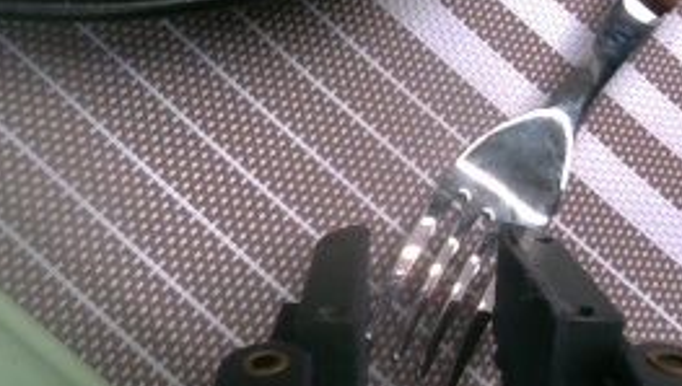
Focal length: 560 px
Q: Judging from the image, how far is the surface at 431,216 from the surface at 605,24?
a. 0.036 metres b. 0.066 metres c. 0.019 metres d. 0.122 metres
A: b
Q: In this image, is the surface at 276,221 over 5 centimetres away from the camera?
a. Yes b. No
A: a
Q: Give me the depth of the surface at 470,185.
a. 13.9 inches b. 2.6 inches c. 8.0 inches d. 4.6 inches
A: d
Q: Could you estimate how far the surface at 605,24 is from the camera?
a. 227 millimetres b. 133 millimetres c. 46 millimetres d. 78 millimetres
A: b
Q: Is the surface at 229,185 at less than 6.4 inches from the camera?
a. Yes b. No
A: a
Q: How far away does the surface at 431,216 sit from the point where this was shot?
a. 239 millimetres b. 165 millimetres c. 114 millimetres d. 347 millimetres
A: c
